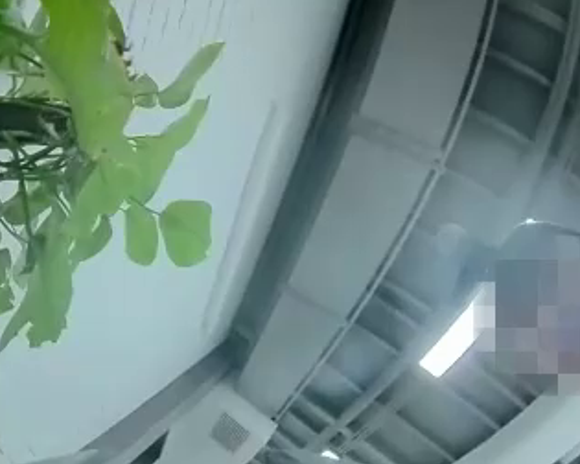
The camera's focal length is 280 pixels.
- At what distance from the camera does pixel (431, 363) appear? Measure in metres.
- 1.99 m
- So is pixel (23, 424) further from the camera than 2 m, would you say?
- no
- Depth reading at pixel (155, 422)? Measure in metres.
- 1.65 m
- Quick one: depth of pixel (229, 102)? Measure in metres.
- 1.33 m
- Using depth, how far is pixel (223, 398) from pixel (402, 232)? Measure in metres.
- 2.28 m
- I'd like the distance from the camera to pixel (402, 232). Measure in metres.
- 1.95 m
